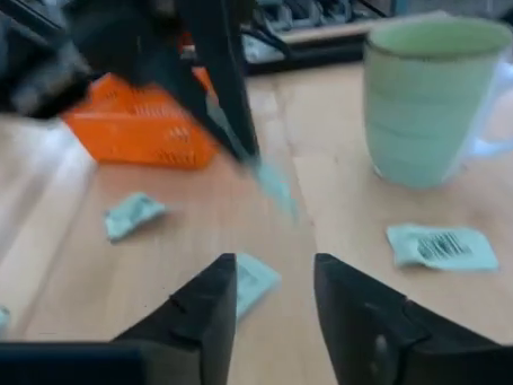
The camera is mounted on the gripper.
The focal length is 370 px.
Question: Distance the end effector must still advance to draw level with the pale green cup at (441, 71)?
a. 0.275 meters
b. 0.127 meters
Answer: b.

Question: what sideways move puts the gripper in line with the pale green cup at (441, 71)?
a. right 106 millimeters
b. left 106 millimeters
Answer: a.

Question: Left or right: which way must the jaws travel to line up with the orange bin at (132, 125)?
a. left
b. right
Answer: a.

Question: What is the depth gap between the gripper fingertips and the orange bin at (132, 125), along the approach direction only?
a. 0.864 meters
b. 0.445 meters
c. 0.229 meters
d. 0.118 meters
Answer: c.

